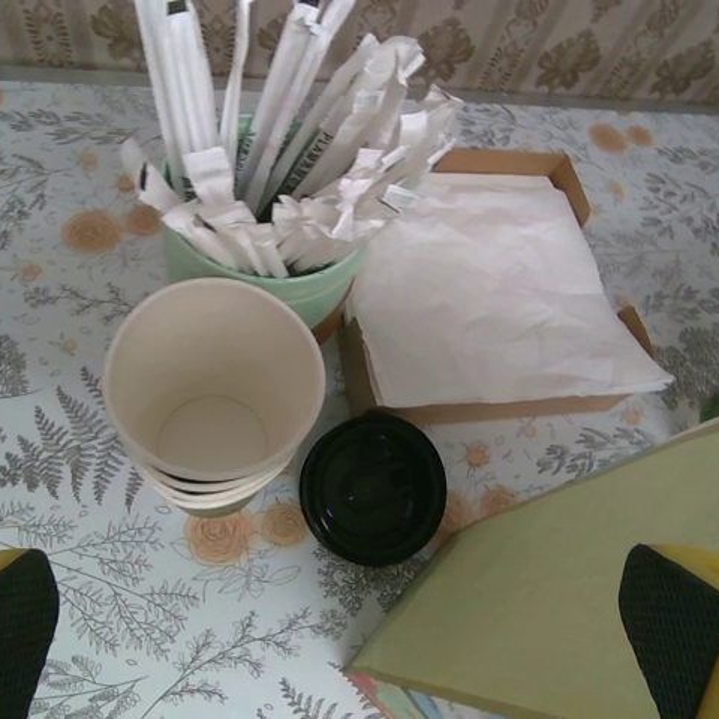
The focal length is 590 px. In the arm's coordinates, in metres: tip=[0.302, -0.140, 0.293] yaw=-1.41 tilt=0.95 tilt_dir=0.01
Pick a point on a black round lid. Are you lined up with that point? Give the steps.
Black round lid: at (373, 475)
Where the gripper would land if it went straight down: (239, 639)
Error right in the picture ≈ 0.077 m
Error up in the picture ≈ 0.094 m
Picture right, in the arm's axes = (cos(yaw), sin(yaw)) = (cos(-1.41), sin(-1.41)) = (0.160, -0.987)
Picture up, in the arm's axes = (-sin(yaw), cos(yaw)) = (0.987, 0.160)
Move = error right * picture right + error up * picture up = 0.077 * (0.160, -0.987) + 0.094 * (0.987, 0.160) = (0.105, -0.061) m
Target = tip + move = (0.302, -0.140) + (0.105, -0.061) = (0.407, -0.201) m
Distance to move = sqrt(0.105^2 + (-0.061)^2) = 0.121 m
Lined up (within 0.02 m)? 0.121 >= 0.02, so no
